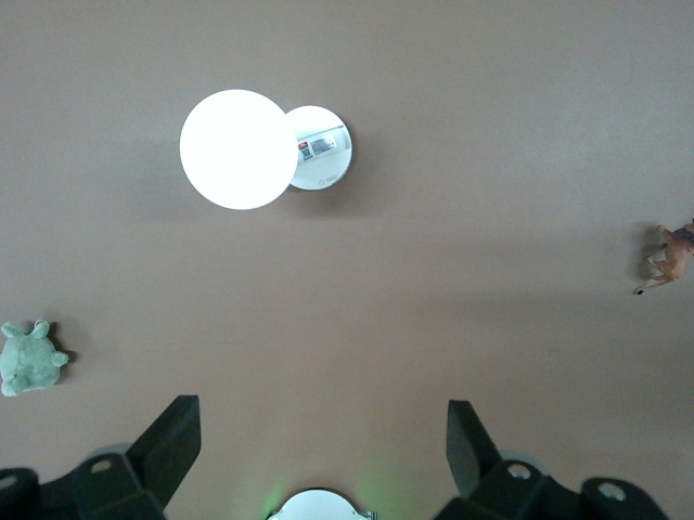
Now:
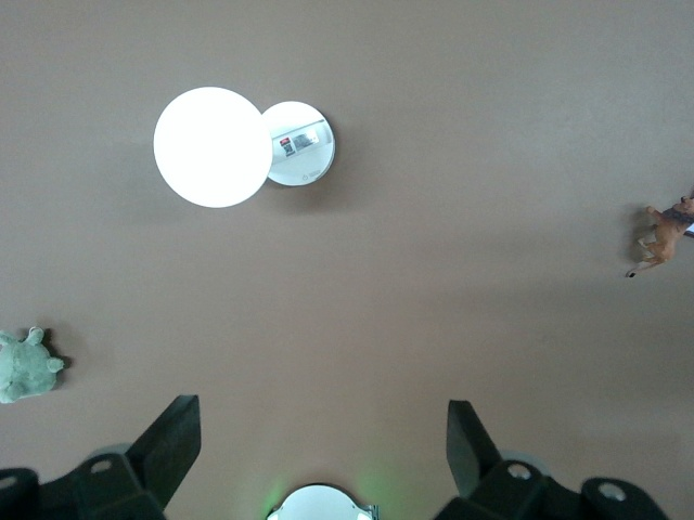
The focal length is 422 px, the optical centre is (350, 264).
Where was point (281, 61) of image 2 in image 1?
[302, 65]
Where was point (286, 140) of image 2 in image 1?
[304, 144]
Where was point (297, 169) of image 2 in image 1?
[315, 174]
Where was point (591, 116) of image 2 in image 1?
[607, 134]
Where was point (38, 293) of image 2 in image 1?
[46, 286]
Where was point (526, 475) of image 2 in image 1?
on the gripper
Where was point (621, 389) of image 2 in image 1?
[625, 405]
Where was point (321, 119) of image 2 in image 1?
[340, 125]
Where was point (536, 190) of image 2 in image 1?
[549, 204]
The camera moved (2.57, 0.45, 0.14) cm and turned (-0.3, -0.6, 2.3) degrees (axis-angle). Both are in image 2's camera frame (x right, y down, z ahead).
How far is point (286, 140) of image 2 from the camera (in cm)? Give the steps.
In image 1: (304, 144)
Lens distortion: small
With the camera's turn undone = (304, 144) rotated by (0.3, 0.6, -2.3) degrees = (304, 144)
Disparity in x = 304 - 286 = 18 px
Pixels from centre = 304 - 350 = -46 px
Depth = (focal length · move right - pixels from centre · move ahead) / disparity = (422 · 2.57 - (-46) · 0.14) / 18 = (1084.54 - (-6.44)) / 18 = 1090.98 / 18 = 60.6 cm
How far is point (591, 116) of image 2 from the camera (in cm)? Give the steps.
In image 1: (607, 134)
Lens distortion: small
With the camera's turn undone = (607, 134) rotated by (0.3, 0.6, -2.3) degrees = (608, 120)
Disparity in x = 608 - 591 = 17 px
Pixels from centre = 608 - 350 = 258 px
Depth = (focal length · move right - pixels from centre · move ahead) / disparity = (422 · 2.57 - 258 · 0.14) / 17 = (1084.54 - 36.12) / 17 = 1048.42 / 17 = 61.7 cm
